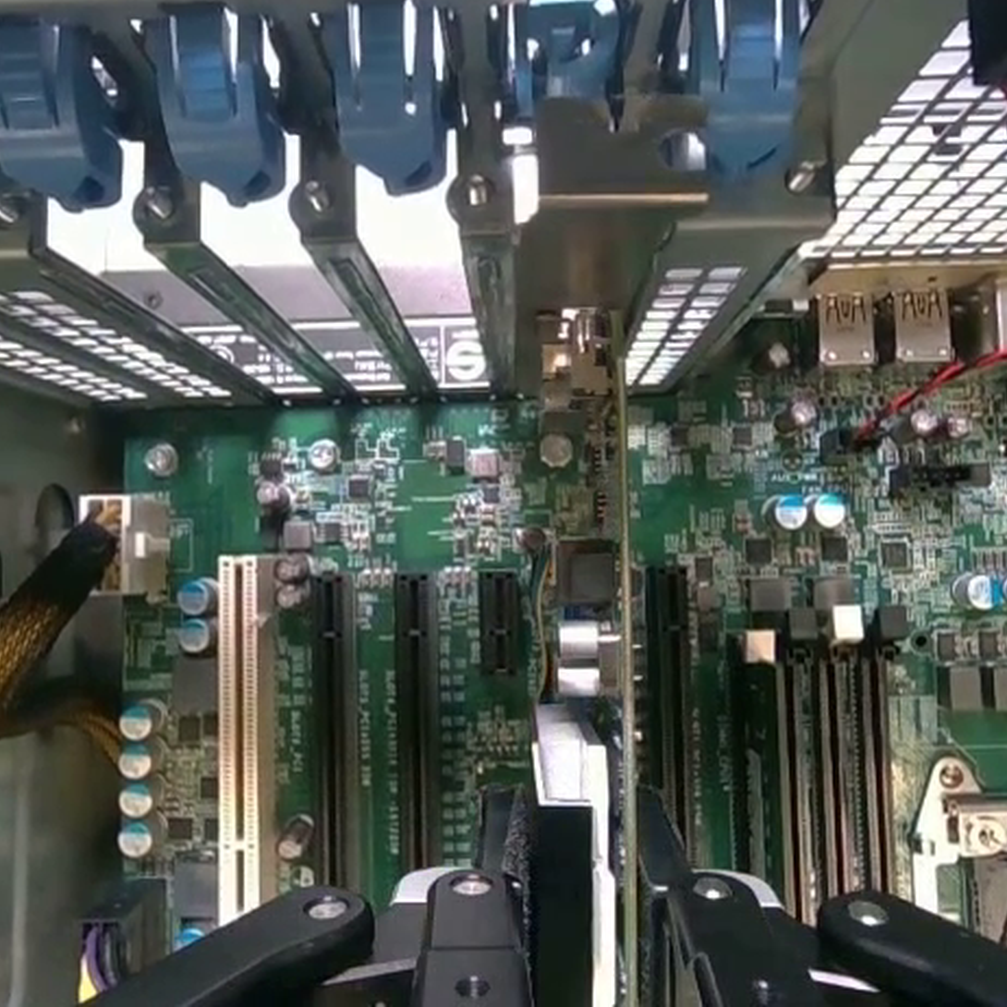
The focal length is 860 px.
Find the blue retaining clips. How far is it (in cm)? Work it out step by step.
Location: (386, 81)
Edge pixels: (339, 101), (436, 91)
Apparent span = √((436 - 339)² + (101 - 91)²) = 98 px
Physical span ≈ 1.1 cm
Distance = focal length · physical span / apparent span = 860 · 1.1 / 98 = 9.7 cm
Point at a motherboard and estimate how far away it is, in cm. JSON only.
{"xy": [375, 474], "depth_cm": 21.7}
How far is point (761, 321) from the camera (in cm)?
20.6
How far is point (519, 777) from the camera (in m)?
0.212
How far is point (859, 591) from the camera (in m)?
0.211
